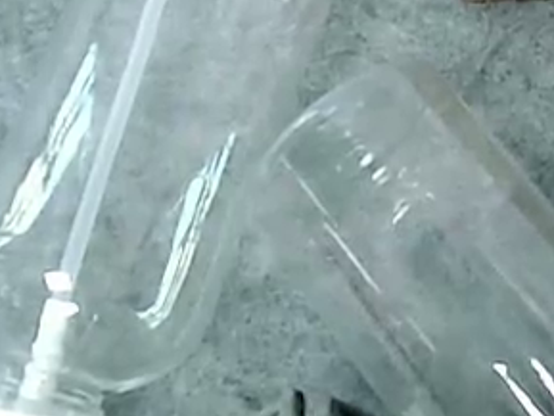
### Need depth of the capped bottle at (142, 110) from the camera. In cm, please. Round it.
20 cm

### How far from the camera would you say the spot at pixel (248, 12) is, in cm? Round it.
20 cm

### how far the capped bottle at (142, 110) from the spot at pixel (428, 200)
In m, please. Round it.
0.07 m

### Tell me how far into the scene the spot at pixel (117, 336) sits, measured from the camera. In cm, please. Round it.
18 cm

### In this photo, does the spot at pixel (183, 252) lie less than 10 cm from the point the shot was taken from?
no

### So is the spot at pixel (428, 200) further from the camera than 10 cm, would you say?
yes

